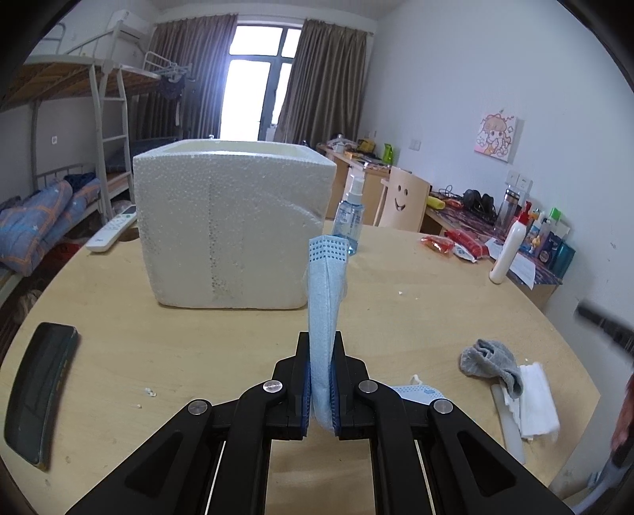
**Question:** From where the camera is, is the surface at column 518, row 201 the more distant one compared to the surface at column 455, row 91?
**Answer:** No.

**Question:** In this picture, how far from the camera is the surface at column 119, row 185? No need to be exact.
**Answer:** 1.3 m.

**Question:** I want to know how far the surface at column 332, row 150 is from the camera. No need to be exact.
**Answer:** 2.4 m.

